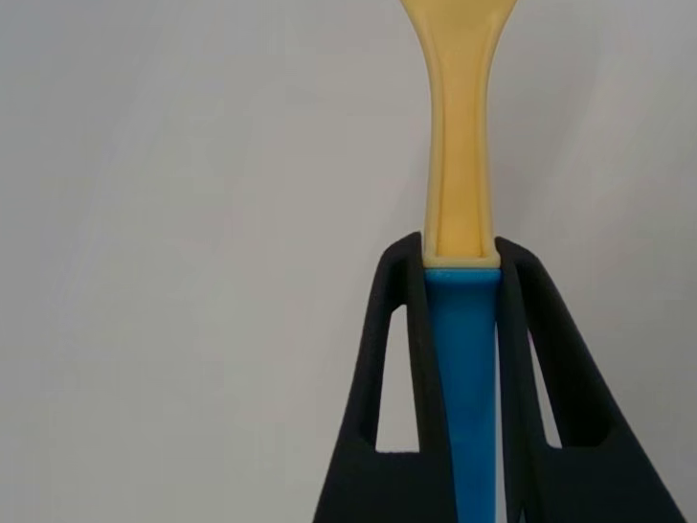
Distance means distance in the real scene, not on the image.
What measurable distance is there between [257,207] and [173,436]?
0.320ft

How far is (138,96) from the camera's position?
11.07 inches

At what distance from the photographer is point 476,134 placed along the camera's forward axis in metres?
0.12

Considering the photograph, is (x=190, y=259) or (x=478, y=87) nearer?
(x=478, y=87)

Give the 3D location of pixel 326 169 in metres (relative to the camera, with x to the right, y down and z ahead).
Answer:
(-0.008, -0.037, 0.255)

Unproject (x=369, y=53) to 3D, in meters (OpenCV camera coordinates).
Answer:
(0.009, -0.086, 0.259)

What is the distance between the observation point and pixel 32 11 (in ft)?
0.99

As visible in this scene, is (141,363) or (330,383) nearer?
(330,383)

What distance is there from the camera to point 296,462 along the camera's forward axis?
0.782 feet

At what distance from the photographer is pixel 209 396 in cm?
25.1

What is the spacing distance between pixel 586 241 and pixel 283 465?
0.472ft

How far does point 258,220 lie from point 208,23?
9.2 centimetres

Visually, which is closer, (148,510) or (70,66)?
(148,510)

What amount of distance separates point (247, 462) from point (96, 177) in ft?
0.45

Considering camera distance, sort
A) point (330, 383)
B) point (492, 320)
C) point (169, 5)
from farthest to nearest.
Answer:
point (169, 5), point (330, 383), point (492, 320)

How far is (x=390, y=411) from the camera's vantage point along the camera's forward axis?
0.23 metres

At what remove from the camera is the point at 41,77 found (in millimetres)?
294

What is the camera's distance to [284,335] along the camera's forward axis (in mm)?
248

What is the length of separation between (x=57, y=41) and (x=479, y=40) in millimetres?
240

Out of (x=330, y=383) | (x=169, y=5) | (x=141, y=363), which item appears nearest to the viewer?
(x=330, y=383)

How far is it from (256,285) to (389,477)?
184 millimetres

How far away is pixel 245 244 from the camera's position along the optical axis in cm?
25.8

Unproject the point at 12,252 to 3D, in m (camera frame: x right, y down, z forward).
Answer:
(-0.144, -0.004, 0.283)
